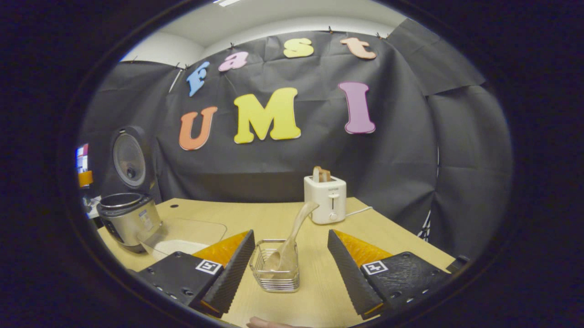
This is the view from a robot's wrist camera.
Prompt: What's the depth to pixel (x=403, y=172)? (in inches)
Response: Around 22.7 inches.

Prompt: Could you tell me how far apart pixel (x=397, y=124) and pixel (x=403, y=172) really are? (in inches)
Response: Around 10.6 inches.

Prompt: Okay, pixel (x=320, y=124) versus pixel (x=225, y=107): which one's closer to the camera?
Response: Pixel (x=320, y=124).

